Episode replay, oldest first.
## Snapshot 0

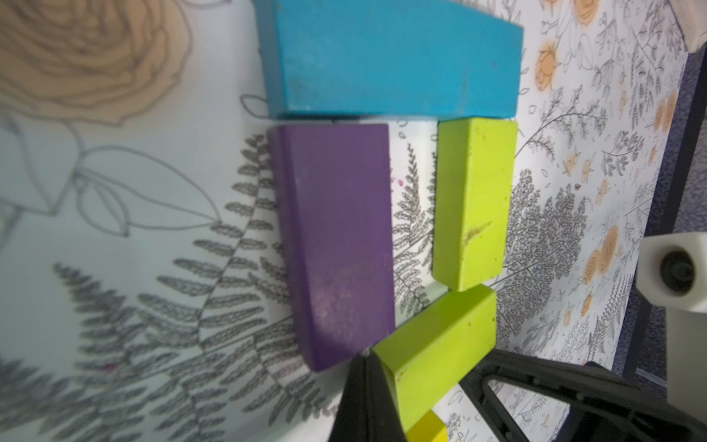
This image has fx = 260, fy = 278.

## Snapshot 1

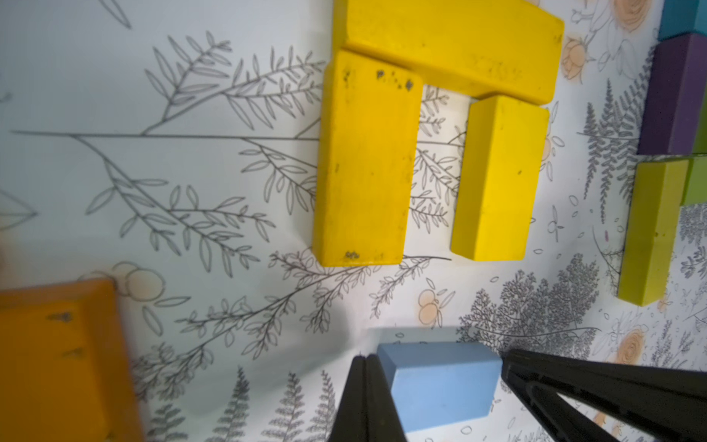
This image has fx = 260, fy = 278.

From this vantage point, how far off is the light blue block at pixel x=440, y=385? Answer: Approx. 10.1 centimetres.
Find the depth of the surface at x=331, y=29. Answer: Approx. 8.3 centimetres.
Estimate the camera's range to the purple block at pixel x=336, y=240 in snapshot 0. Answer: Approx. 6.4 centimetres.
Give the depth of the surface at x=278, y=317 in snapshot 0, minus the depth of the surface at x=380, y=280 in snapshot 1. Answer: -2.7 centimetres.
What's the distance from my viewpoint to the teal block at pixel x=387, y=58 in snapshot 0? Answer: Approx. 6.3 centimetres.
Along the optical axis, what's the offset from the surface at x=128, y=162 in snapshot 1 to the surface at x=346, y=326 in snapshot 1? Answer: Approx. 3.1 centimetres.
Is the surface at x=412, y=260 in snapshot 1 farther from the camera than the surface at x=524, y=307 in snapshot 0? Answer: No.
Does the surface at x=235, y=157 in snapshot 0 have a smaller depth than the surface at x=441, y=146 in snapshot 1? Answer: Yes.
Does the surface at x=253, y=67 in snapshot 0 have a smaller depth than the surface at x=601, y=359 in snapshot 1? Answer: Yes.
